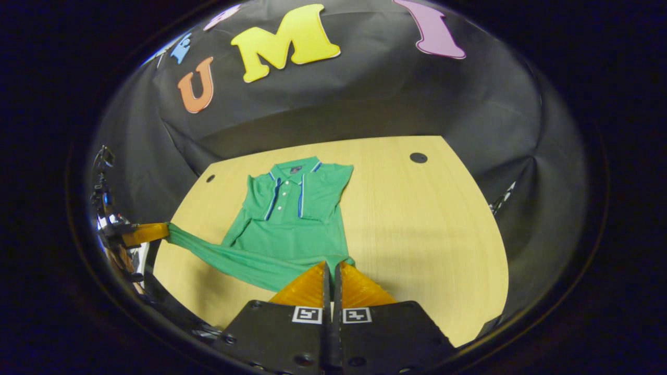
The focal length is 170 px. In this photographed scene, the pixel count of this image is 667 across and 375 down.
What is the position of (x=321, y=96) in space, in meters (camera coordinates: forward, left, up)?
(0.442, 0.039, 0.337)

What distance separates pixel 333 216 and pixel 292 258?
134mm

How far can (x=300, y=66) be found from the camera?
358mm

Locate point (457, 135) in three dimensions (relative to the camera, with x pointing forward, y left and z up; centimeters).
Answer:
(46.0, -45.5, 23.8)

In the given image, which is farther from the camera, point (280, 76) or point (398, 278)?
point (280, 76)

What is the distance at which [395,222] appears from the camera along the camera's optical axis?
1.049ft

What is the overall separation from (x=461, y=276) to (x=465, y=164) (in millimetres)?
501

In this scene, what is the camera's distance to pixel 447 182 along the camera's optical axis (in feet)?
1.188

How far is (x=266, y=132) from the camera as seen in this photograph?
1.894 ft

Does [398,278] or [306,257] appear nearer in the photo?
[398,278]

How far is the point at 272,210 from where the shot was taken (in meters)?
0.404

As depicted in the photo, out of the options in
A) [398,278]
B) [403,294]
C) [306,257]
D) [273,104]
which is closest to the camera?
[403,294]

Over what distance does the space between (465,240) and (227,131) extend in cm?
89.3

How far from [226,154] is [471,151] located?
108.3 centimetres

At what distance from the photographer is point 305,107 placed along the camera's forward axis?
48.0 centimetres

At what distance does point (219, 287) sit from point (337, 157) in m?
0.541

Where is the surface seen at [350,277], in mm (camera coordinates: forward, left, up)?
(110, -13, -73)

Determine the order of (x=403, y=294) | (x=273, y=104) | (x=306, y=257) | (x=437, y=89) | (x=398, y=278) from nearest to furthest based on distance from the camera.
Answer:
1. (x=403, y=294)
2. (x=398, y=278)
3. (x=306, y=257)
4. (x=437, y=89)
5. (x=273, y=104)

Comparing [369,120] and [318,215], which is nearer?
[318,215]

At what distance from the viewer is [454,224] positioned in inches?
10.92

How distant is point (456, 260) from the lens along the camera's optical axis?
0.223 meters

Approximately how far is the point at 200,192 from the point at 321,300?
743 mm

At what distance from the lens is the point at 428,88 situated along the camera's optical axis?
14.13 inches
